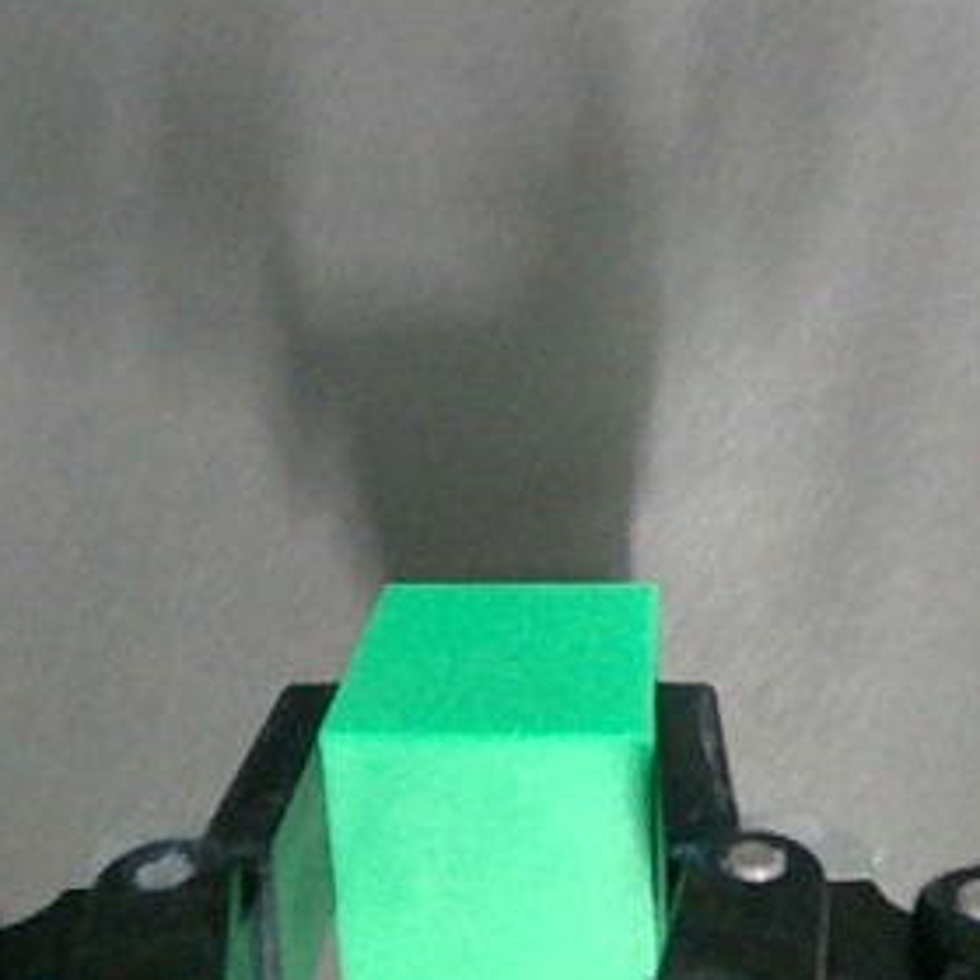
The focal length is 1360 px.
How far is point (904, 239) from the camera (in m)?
0.185
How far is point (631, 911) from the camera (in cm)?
14.1
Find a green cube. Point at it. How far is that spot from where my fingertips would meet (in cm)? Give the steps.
Where the fingertips would meet: at (499, 822), depth ≈ 16.4 cm
Green cube: at (491, 799), depth ≈ 14.0 cm
Forward = object depth − fingertip depth = 14.0 − 16.4 = -2.4 cm
Right of the fingertips ≈ 0.1 cm
Down from the fingertips ≈ -1.2 cm
Distance = √(forward² + right² + down²) = √((-2.4)² + 0.1² + (-1.2)²) = 2.7 cm
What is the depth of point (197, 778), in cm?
20.8
